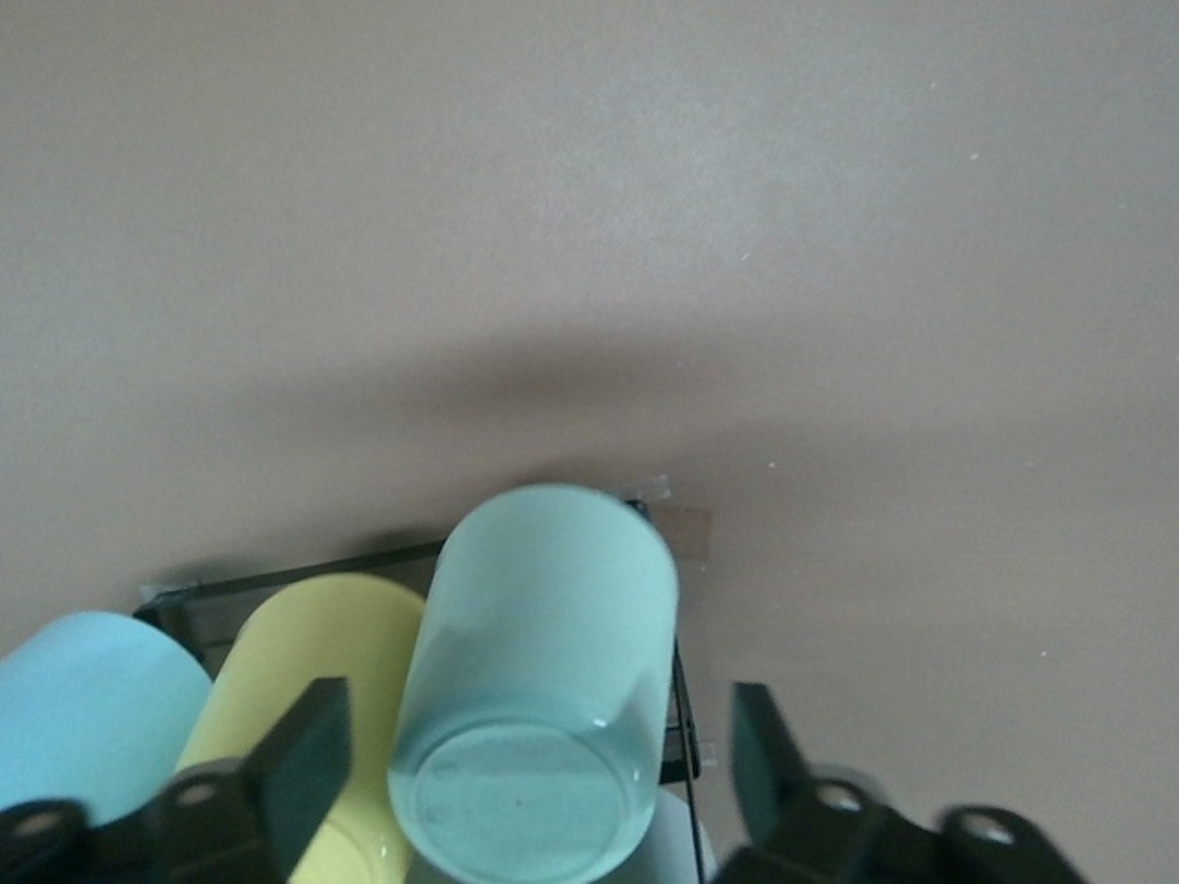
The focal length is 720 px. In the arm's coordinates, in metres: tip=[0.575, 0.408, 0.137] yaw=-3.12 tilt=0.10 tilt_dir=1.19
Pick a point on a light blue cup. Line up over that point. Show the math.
Light blue cup: at (535, 708)
Spot straight below the gripper: (547, 704)
Offset right in the picture: about -0.001 m
Offset up in the picture: about 0.009 m
Picture right, in the arm's axes = (cos(yaw), sin(yaw)) = (cos(-3.12), sin(-3.12)) = (-1.000, -0.022)
Picture up, in the arm's axes = (-sin(yaw), cos(yaw)) = (0.022, -1.000)
Move = offset right * picture right + offset up * picture up = -0.001 * (-1.000, -0.022) + 0.009 * (0.022, -1.000) = (0.001, -0.009) m
New position = tip + move = (0.575, 0.408) + (0.001, -0.009) = (0.576, 0.399) m
Length of the move = sqrt(0.001^2 + (-0.009)^2) = 0.009 m
Lined up already (within 0.02 m)? 0.009 < 0.02, so yes
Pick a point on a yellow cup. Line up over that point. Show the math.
Yellow cup: at (341, 625)
Spot straight below the gripper: (547, 704)
Offset right in the picture: about -0.059 m
Offset up in the picture: about 0.004 m
Picture right, in the arm's axes = (cos(yaw), sin(yaw)) = (cos(-3.12), sin(-3.12)) = (-1.000, -0.022)
Picture up, in the arm's axes = (-sin(yaw), cos(yaw)) = (0.022, -1.000)
Move = offset right * picture right + offset up * picture up = -0.059 * (-1.000, -0.022) + 0.004 * (0.022, -1.000) = (0.059, -0.003) m
New position = tip + move = (0.575, 0.408) + (0.059, -0.003) = (0.634, 0.405) m
Length of the move = sqrt(0.059^2 + (-0.003)^2) = 0.059 m
Lined up already (within 0.02 m)? 0.059 >= 0.02, so no
